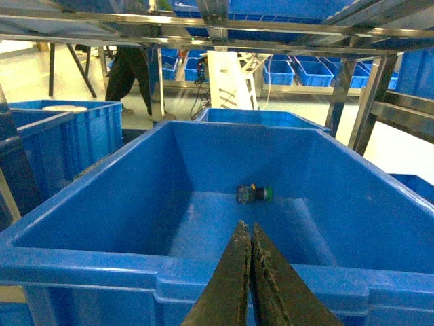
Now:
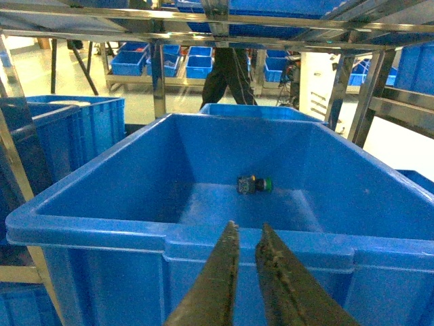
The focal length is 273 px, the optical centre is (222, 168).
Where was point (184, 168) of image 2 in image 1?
[181, 177]
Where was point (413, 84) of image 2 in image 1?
[415, 89]
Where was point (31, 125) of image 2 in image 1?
[18, 137]
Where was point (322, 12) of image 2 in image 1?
[323, 16]
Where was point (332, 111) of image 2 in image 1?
[333, 114]
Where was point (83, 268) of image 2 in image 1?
[66, 305]
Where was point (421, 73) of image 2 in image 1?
[423, 77]
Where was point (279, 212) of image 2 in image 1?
[280, 223]
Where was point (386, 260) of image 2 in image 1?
[405, 300]
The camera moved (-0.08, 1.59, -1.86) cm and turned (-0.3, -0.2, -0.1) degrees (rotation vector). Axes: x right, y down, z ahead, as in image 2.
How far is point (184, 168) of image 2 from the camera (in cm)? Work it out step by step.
Match in image 1: (181, 177)
Lens distortion: small
Without the rotation = (181, 177) rotated by (0.3, 0.2, 0.1) degrees = (182, 175)
Parallax in y = 175 - 168 = 7 px, too small to triangulate
Depth by eye ~ 66.3 cm
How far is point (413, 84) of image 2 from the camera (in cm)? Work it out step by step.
Match in image 1: (415, 89)
Lens distortion: small
Without the rotation = (415, 89) rotated by (0.3, 0.2, 0.1) degrees = (417, 88)
Parallax in x = 417 - 413 = 4 px, too small to triangulate
Depth by eye ~ 92.7 cm
